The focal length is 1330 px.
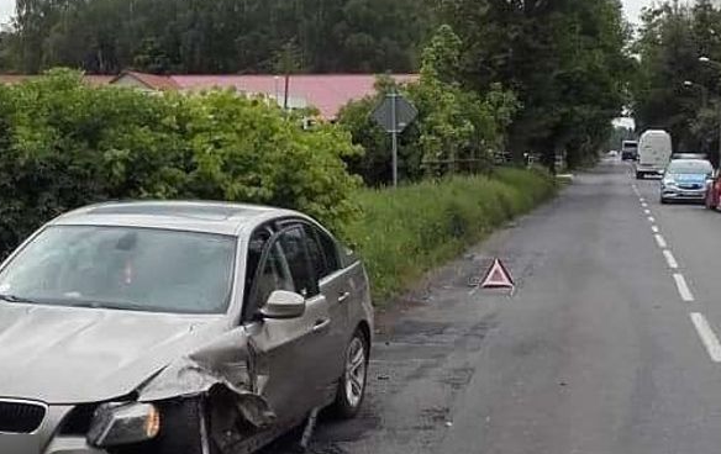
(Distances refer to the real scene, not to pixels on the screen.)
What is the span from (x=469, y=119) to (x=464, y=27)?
708 inches

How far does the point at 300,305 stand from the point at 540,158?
205ft

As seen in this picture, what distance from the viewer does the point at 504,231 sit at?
105 feet

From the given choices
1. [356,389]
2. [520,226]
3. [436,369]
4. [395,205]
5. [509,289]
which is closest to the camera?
[356,389]

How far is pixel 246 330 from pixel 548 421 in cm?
296

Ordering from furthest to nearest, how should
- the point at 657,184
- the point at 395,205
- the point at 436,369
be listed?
the point at 657,184 → the point at 395,205 → the point at 436,369

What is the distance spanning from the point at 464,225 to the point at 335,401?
18.7m

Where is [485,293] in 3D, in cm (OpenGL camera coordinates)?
(166, -88, -1785)

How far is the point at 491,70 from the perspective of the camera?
54858 mm

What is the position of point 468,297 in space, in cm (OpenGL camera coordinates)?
(140, -92, -1738)

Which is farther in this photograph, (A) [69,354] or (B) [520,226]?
(B) [520,226]

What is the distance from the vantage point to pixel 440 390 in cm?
1052

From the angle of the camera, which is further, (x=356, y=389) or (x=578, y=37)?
(x=578, y=37)

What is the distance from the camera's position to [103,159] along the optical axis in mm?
12419

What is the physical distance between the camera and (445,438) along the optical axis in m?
8.68

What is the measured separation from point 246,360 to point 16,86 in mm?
6934

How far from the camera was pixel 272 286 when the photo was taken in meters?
7.85

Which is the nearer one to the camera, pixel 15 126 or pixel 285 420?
pixel 285 420

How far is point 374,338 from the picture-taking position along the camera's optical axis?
44.1 ft

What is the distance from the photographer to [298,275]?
8.44 metres

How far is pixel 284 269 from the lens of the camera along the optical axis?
8.21 metres

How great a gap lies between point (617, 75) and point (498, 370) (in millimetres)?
60487

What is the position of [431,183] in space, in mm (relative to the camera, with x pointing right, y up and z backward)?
(1637, 1017, -30836)
